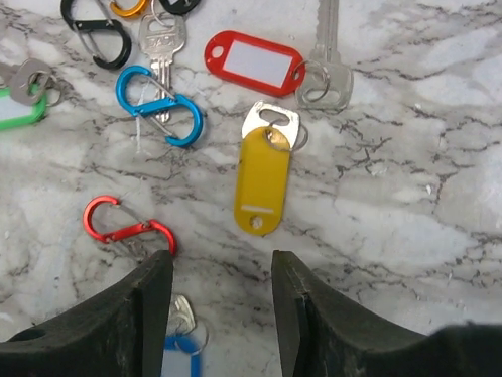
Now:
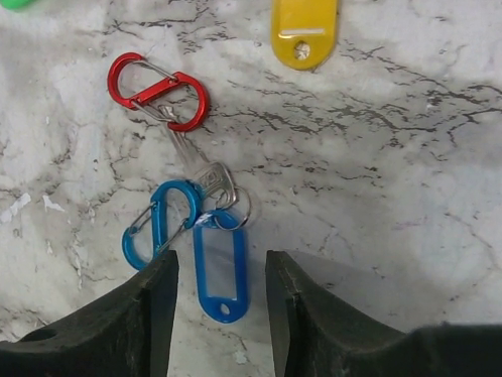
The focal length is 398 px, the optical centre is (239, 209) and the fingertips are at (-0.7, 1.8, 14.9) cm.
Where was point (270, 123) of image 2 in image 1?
[227, 270]
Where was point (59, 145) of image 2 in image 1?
[18, 259]
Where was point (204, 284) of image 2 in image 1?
out of view
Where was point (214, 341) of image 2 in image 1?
out of view
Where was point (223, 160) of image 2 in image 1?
[185, 294]
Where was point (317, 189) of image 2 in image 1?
[262, 324]
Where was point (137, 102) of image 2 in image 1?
[111, 238]
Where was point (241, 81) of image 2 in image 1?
[205, 234]
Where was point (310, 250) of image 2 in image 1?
[255, 372]
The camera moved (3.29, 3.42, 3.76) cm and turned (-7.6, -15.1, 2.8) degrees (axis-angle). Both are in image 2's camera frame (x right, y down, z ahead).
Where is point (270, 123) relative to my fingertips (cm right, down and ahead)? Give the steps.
Same point in image 1: (227, 270)
Lens distortion: small
Corrected for the turn = (227, 270) rotated by (7.6, 15.1, -2.8) degrees = (335, 215)
Parallax in y = 215 − 123 = 92 px
Pixels from centre = 215 − 209 = 6 px
Depth = (focal length × move down − pixels from centre × move ahead) / parallax = (398 × 3.42 − 6 × 3.76) / 92 = (1361.16 − 22.56) / 92 = 1338.6 / 92 = 14.5 cm
Right of the camera = (x − centre x) × depth / focal length = (270 − 239) × 14.5 / 398 = 1.1 cm
Down from the camera = (y − centre y) × depth / focal length = (123 − 209) × 14.5 / 398 = -3.1 cm
Offset = (right, down, depth) − fingertips = (1.1, -3.1, 14.5) − (-0.7, 1.8, 14.9) = (1.8, -4.9, -0.4) cm
Between the fingers? no
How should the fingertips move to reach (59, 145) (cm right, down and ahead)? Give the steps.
Same point in image 1: (18, 259)
Lens distortion: small
Corrected for the turn = (18, 259) rotated by (7.6, 15.1, -2.8) degrees = (143, 211)
Parallax in x = 143 − 59 = 84 px
Pixels from centre = 143 − 239 = -96 px
Depth = (focal length × move right − pixels from centre × move ahead) / parallax = (398 × 3.29 − (-96) × 3.76) / 84 = (1309.42 − (-360.96)) / 84 = 1670.38 / 84 = 19.9 cm
Right of the camera = (x − centre x) × depth / focal length = (59 − 239) × 19.9 / 398 = -9.0 cm
Down from the camera = (y − centre y) × depth / focal length = (145 − 209) × 19.9 / 398 = -3.2 cm
Offset = (right, down, depth) − fingertips = (-9.0, -3.2, 19.9) − (-0.7, 1.8, 14.9) = (-8.3, -5.0, 5.0) cm
Between the fingers? no
